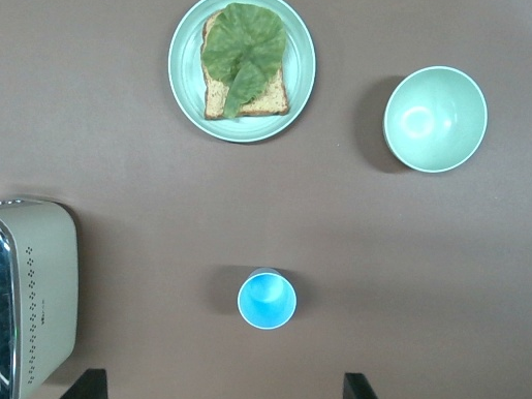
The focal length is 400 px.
Input: Can you tell whether the bright-blue cup is broader than 10 cm?
A) Yes
B) No
Output: B) No
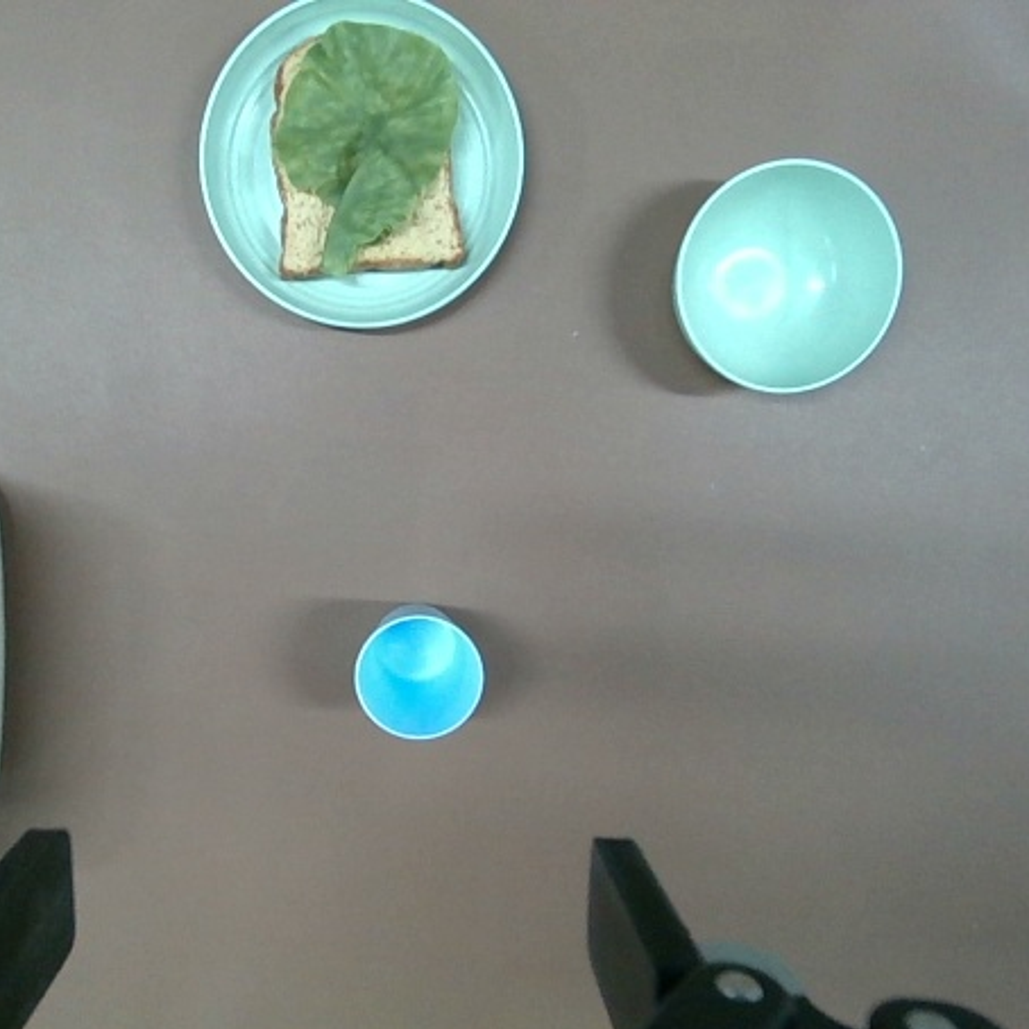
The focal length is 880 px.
Input: Can you tell whether the bright cup is broader than 6 cm?
A) No
B) Yes
Output: B) Yes
